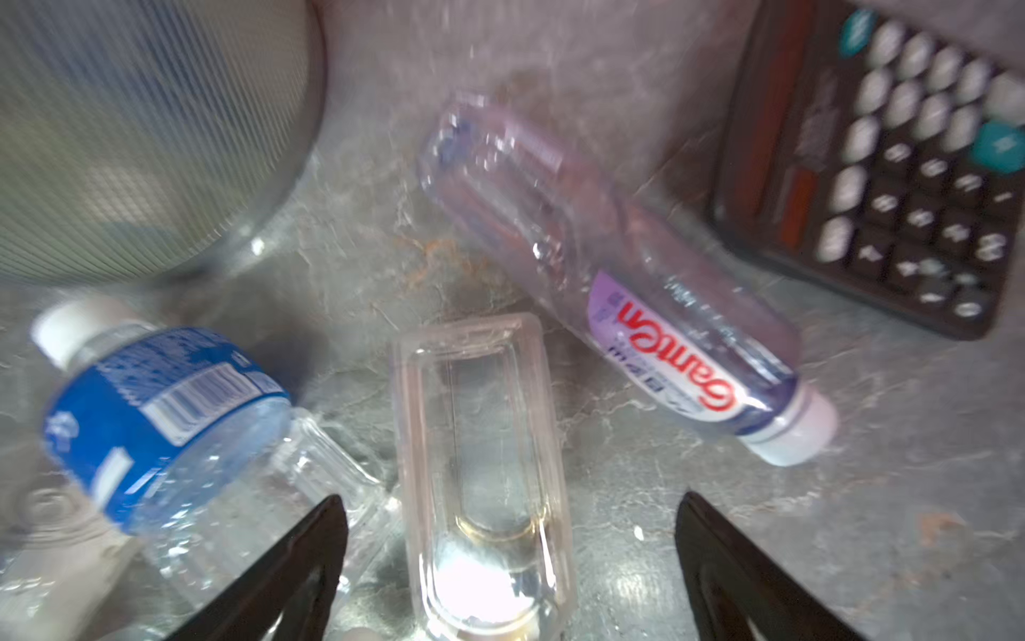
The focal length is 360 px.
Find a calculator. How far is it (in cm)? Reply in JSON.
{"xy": [870, 181], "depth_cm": 15.2}
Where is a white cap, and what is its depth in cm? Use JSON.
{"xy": [798, 432], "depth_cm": 12.8}
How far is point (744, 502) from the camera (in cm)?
16.5
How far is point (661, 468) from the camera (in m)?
0.169
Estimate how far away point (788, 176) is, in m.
0.150
